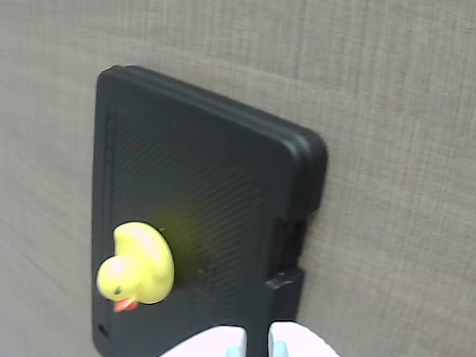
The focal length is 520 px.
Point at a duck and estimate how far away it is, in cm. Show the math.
Location: (134, 276)
Endpoints: (122, 225), (143, 303)
Apparent size = sqrt((143 - 122)^2 + (303 - 225)^2) = 81 px
Real size ≈ 3.4 cm
Depth = focal length * real size / apparent size = 520 * 3.4 / 81 = 21.8 cm
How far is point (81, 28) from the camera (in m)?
0.24
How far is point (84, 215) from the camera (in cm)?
27.4
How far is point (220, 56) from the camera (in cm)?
19.7
